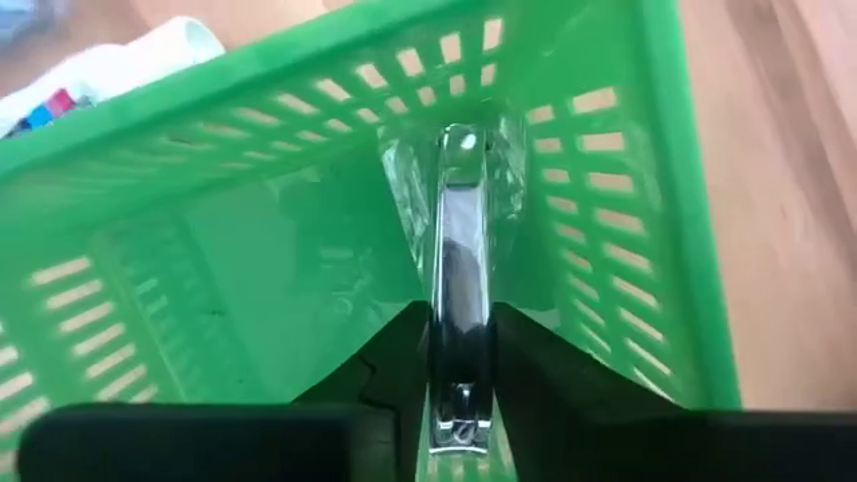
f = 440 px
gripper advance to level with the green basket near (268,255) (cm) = 1.9
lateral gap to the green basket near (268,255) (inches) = left 2.2
